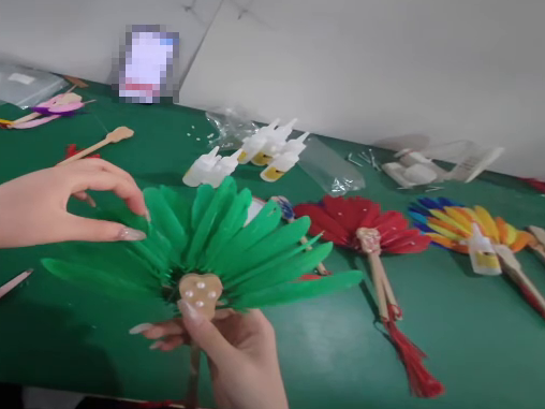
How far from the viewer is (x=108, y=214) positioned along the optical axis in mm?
219

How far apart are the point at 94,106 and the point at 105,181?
0.427 metres

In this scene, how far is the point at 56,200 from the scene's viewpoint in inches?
6.61

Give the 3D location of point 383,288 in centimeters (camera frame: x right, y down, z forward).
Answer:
(13.3, 14.5, 54.6)

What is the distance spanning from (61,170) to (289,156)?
0.417 m

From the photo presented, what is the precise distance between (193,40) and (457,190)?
0.660 meters

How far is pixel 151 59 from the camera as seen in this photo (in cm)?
51.0

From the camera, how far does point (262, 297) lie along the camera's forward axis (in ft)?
0.863

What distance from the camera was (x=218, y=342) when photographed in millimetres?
239

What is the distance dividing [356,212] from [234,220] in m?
0.390

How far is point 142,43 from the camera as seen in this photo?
486 millimetres

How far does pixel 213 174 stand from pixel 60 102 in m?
0.313

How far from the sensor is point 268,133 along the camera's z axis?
1.846ft

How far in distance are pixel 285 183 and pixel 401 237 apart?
192 millimetres

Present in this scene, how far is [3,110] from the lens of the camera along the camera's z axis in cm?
41.2

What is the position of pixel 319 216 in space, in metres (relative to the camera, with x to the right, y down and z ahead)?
(0.061, 0.021, 0.567)

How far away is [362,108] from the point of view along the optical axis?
708 mm

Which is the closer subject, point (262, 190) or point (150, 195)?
point (150, 195)

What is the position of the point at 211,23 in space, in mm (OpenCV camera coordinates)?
(-84, -359, 480)
